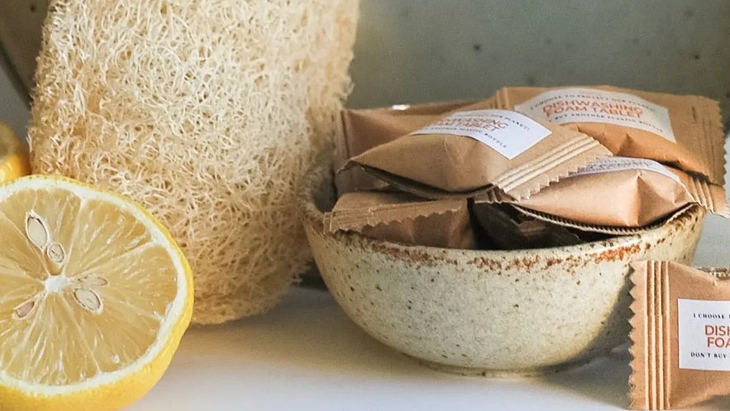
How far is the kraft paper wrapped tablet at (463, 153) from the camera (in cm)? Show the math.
Opposite edges: (351, 160), (608, 150)
True span ~ 5.4 cm
Apparent span = sqrt((608 - 351)**2 + (160 - 150)**2) = 257 px
Focal length ~ 2750 px
Distance = focal length * true span / apparent span = 2750 * 5.4 / 257 = 57.8 cm
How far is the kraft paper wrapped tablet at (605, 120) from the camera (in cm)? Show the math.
Opposite edges: (496, 93), (724, 162)
True span ~ 5.3 cm
Apparent span = sqrt((724 - 496)**2 + (162 - 93)**2) = 238 px
Distance = focal length * true span / apparent span = 2750 * 5.3 / 238 = 61.2 cm
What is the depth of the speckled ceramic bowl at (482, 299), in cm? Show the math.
Opposite edges: (308, 244), (698, 242)
True span ~ 8.2 cm
Apparent span = sqrt((698 - 308)**2 + (244 - 242)**2) = 390 px
Distance = focal length * true span / apparent span = 2750 * 8.2 / 390 = 57.8 cm
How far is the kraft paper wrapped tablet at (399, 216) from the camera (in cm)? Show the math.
Opposite edges: (325, 215), (471, 224)
True span ~ 3.1 cm
Apparent span = sqrt((471 - 325)**2 + (224 - 215)**2) = 146 px
Distance = focal length * true span / apparent span = 2750 * 3.1 / 146 = 58.4 cm
